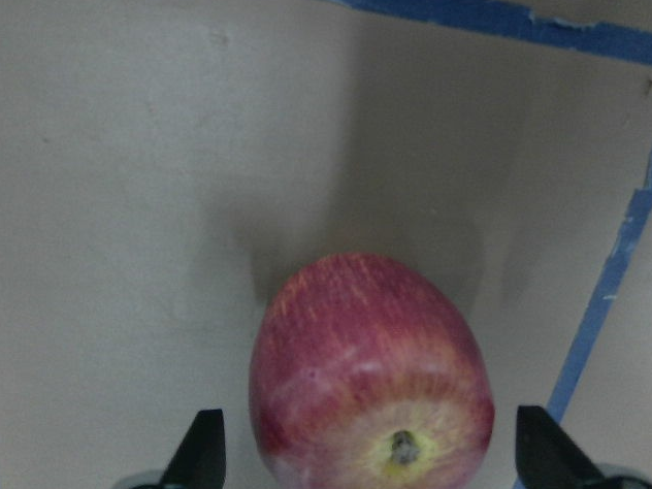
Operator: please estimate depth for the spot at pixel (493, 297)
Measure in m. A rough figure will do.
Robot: about 0.18 m
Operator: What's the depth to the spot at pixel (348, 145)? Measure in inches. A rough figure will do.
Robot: about 6 in
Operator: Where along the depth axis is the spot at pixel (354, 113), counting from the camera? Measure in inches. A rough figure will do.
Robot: about 6 in
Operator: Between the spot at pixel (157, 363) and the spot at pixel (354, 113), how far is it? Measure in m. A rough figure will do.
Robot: about 0.11 m
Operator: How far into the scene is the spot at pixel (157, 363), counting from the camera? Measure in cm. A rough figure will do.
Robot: about 18 cm
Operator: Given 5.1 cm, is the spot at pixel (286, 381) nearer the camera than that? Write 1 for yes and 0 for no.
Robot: 0
